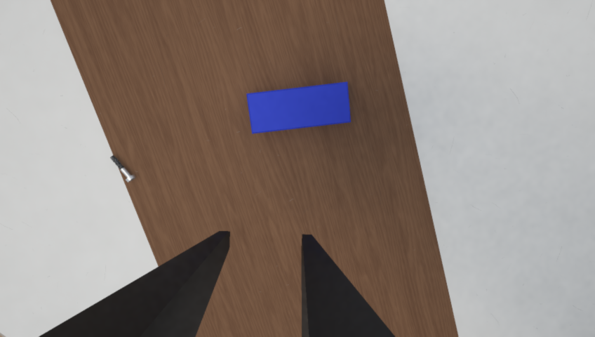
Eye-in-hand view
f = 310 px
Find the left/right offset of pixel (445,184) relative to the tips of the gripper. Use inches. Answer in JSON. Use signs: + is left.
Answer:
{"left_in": -6.9}
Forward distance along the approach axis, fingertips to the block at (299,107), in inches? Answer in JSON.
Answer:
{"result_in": 7.6}
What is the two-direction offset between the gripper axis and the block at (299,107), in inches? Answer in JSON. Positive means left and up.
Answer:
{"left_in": -0.5, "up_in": 1.9}
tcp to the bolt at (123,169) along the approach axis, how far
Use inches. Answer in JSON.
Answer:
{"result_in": 8.3}
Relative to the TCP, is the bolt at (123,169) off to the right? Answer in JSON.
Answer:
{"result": false}
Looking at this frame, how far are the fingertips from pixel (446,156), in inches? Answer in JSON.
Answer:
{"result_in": 11.2}
